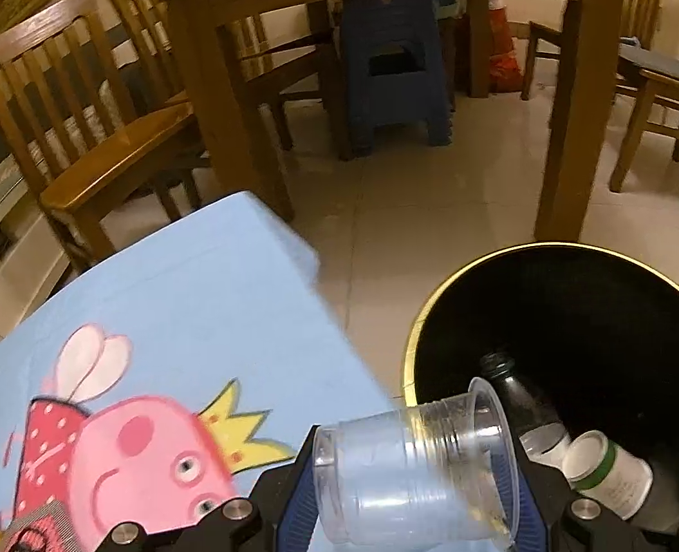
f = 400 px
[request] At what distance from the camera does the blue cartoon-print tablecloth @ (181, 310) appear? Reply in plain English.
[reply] Looks like 271mm.
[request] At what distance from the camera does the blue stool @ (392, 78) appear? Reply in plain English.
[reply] Looks like 1228mm.
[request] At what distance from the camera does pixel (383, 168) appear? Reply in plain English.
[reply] Looks like 1361mm.
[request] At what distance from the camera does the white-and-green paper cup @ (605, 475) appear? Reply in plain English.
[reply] Looks like 240mm.
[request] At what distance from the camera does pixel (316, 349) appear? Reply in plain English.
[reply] Looks like 221mm.
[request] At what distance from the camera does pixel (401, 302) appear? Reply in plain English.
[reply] Looks like 899mm.
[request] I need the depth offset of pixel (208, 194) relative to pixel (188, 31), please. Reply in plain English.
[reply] The gap is 809mm.
